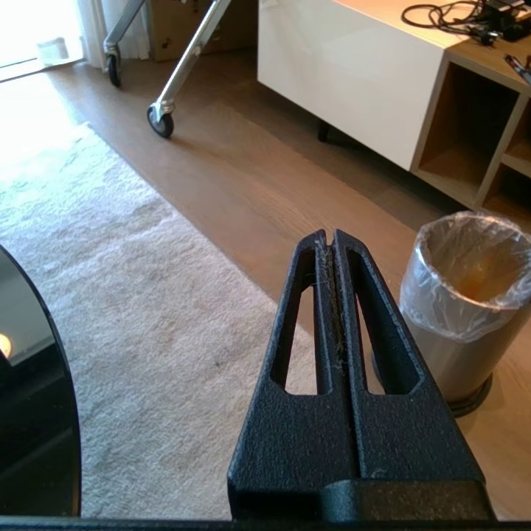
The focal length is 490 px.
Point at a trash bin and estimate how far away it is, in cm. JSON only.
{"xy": [482, 270], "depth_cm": 82.8}
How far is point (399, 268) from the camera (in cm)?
113.7
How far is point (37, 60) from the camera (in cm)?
176.4
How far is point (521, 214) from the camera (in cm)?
106.6
